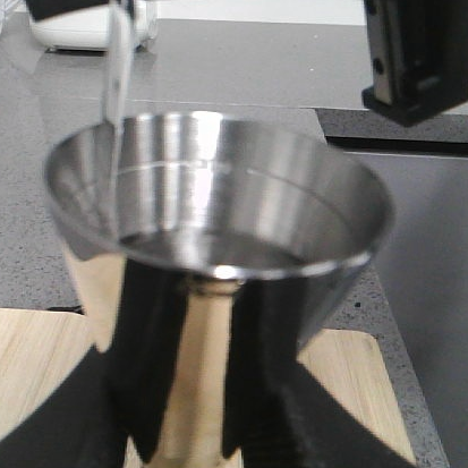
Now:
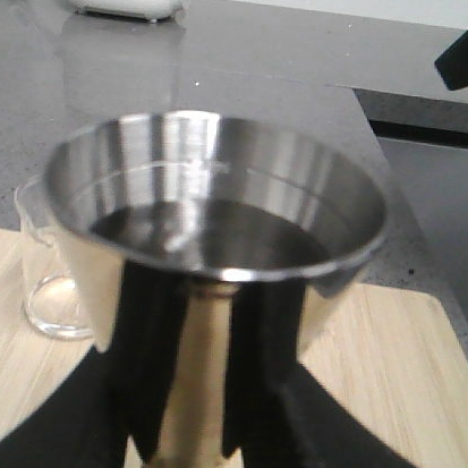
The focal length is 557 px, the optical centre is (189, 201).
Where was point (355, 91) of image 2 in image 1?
[316, 110]
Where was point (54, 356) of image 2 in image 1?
hidden
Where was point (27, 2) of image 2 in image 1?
[0, 44]
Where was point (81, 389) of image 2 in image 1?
on the gripper
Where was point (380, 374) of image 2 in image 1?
hidden
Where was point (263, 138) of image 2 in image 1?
moved
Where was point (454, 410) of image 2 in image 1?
hidden
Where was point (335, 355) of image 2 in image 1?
hidden
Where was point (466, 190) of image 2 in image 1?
[434, 194]
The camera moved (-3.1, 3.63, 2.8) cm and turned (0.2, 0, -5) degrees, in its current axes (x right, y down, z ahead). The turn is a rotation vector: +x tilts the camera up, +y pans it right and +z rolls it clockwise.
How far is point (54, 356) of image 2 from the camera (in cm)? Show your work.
Match in image 1: hidden, so can't triangulate
Depth ≈ 22.5 cm
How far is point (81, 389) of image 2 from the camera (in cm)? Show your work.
Match in image 1: it moves with the camera, so can't triangulate
Depth ≈ 8.0 cm
